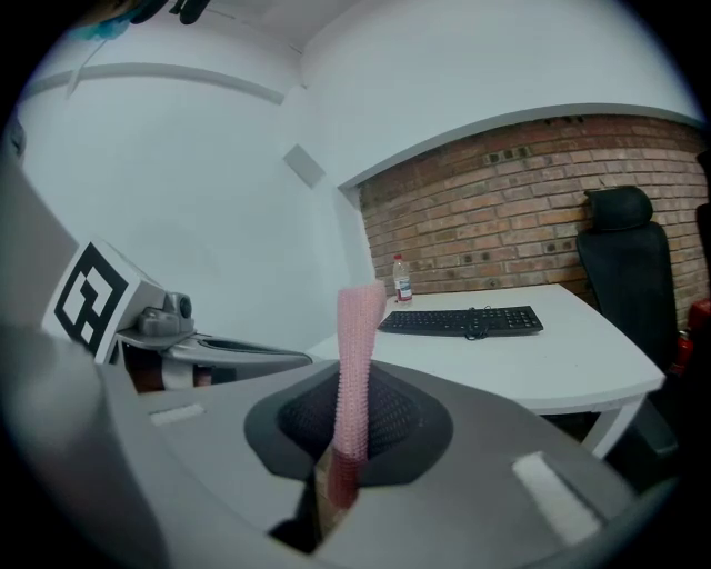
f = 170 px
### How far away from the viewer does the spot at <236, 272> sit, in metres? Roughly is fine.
0.57 m

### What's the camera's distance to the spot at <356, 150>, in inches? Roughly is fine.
29 in

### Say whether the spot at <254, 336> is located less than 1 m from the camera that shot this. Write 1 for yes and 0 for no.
1

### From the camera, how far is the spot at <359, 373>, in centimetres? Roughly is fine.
8 cm

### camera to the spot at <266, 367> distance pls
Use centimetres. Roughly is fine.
9 cm

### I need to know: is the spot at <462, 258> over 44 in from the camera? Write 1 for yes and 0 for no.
0

